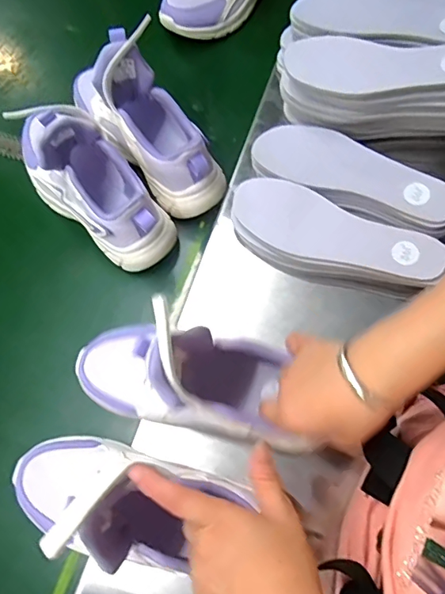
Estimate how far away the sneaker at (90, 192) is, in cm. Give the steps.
Edges: (28, 116), (156, 263)
Actual size across the view ≈ 21.2 cm
Size in pixels = √((156 − 28)² + (263 − 116)²) = 195 px
Focal length ≈ 480 px
Depth = focal length × actual size ÷ size in pixels = 480 × 21.2 ÷ 195 = 52.2 cm
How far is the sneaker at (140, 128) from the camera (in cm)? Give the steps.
Edges: (109, 29), (197, 216)
Actual size across the view ≈ 22.7 cm
Size in pixels = √((197 − 109)² + (216 − 29)²) = 207 px
Depth = focal length × actual size ÷ size in pixels = 480 × 22.7 ÷ 207 = 52.6 cm
